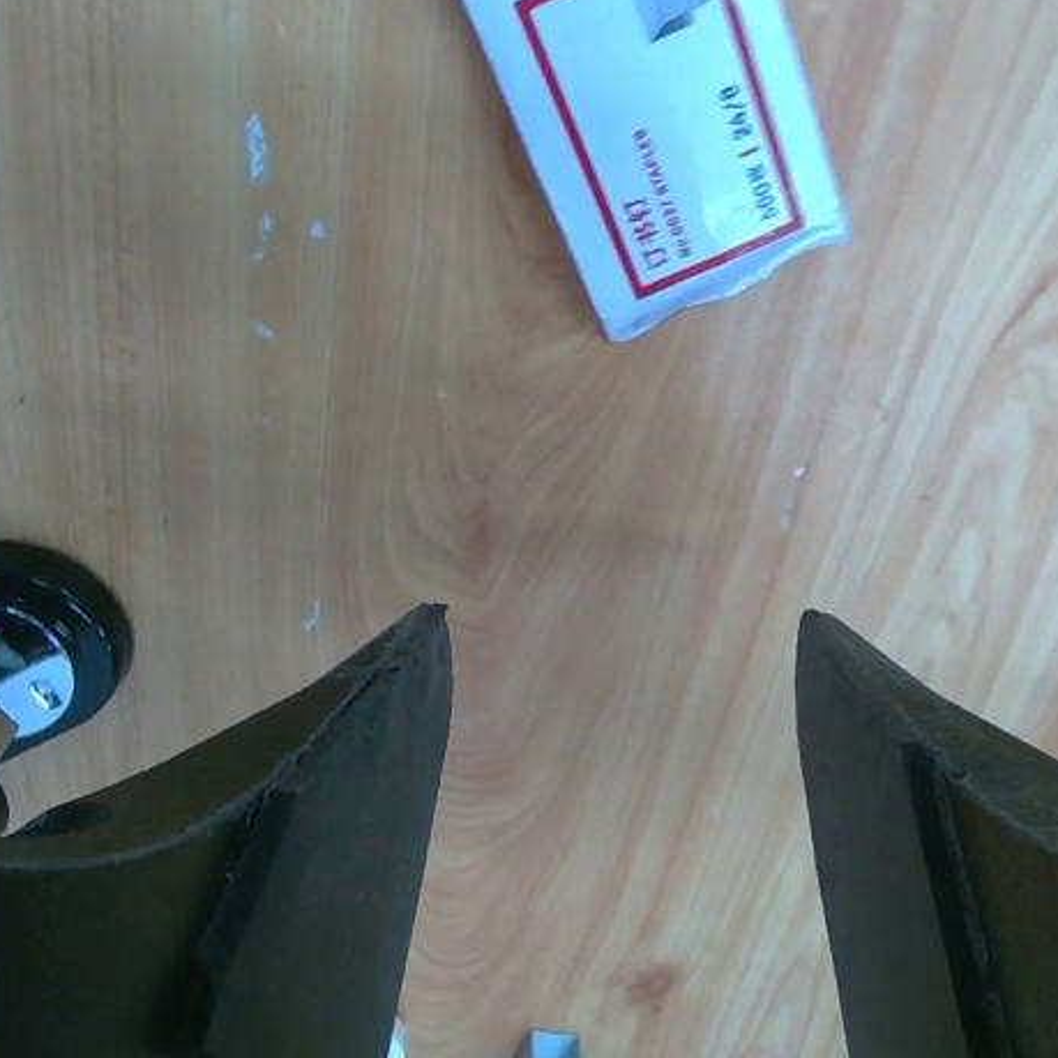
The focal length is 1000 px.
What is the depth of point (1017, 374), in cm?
17.2
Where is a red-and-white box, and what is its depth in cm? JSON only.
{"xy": [671, 134], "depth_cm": 13.5}
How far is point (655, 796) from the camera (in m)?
0.207
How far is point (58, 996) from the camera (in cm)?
5.1
